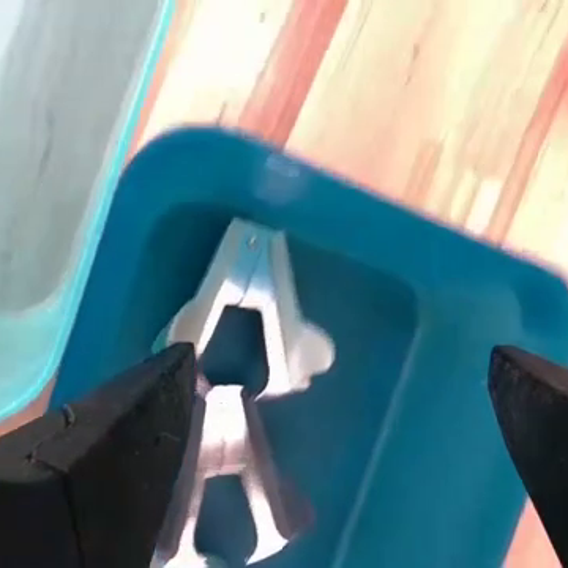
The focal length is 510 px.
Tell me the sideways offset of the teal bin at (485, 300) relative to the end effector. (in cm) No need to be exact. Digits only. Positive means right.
5
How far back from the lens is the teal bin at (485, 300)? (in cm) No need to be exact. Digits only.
17
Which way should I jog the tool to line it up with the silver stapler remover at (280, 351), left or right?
left
